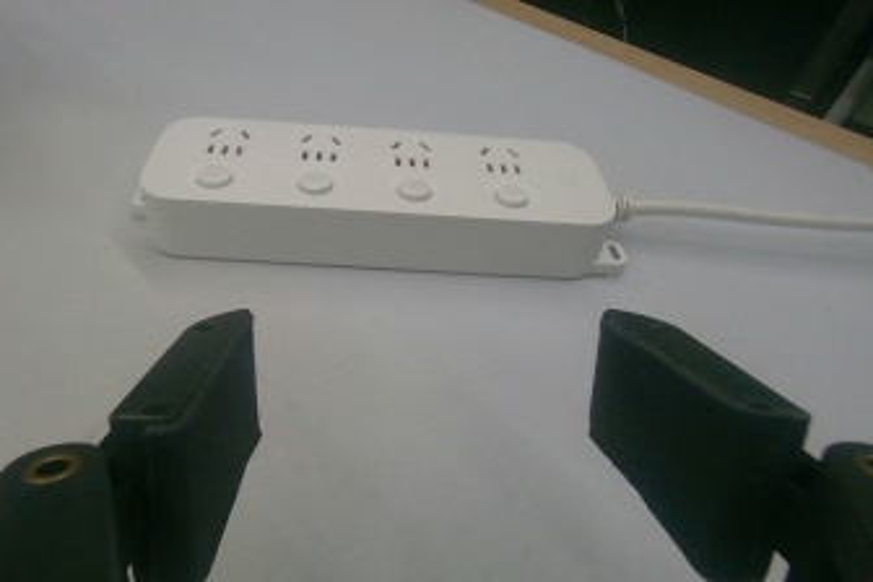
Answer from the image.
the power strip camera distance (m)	0.231
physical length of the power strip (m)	0.196
